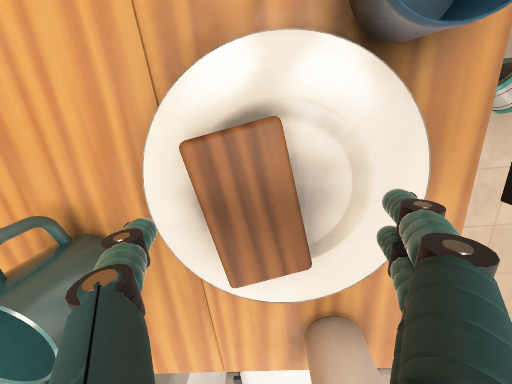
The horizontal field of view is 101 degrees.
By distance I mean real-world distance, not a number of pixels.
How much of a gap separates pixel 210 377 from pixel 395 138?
1528 millimetres

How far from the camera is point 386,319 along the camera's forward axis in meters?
0.257

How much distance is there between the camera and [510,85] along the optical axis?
0.544 metres

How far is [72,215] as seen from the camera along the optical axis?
228 mm

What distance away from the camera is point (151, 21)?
16.5 cm

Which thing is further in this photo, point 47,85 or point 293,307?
point 293,307

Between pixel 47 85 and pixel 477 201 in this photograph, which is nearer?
pixel 47 85

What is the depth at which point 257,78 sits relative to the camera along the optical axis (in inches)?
6.33

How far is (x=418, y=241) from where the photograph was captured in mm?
74

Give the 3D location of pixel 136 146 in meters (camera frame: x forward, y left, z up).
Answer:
(0.199, 0.112, 0.043)

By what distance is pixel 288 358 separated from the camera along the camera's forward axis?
28.9 cm

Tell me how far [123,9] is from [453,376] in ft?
0.827

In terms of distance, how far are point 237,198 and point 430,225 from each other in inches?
4.74

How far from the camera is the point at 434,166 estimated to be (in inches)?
7.60

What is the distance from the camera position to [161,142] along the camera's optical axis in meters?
0.179

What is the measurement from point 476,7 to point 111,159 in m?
0.294

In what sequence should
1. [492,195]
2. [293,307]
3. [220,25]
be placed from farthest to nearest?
1. [492,195]
2. [293,307]
3. [220,25]

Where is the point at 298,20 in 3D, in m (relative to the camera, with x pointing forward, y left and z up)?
(0.161, -0.032, 0.130)

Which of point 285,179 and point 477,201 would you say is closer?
point 285,179

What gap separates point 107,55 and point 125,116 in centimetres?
4.8

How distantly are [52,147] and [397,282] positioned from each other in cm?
29.0

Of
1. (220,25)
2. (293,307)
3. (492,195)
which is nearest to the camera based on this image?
(220,25)

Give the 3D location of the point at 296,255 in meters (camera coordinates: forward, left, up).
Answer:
(0.188, -0.036, -0.056)
